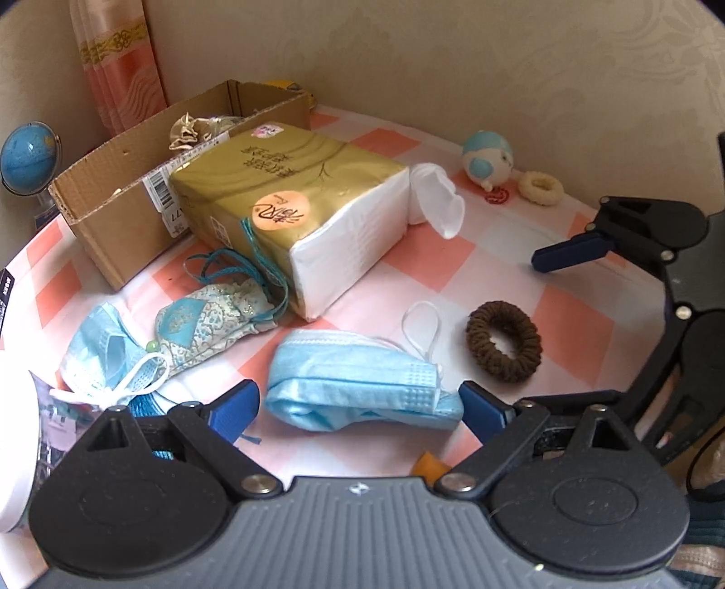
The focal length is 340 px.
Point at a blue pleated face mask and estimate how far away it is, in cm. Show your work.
Position in the image: (331, 381)
Edge pixels: (268, 388), (440, 373)
Apparent size = √((440 - 268)² + (388 - 373)²) = 173 px
Actual size ≈ 6.9 cm
Depth = focal length × actual size / apparent size = 340 × 6.9 / 173 = 13.6 cm
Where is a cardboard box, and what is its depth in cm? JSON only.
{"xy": [109, 205], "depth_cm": 16.7}
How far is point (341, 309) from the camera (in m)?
0.197
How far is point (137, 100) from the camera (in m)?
0.553
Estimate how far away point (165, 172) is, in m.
0.192
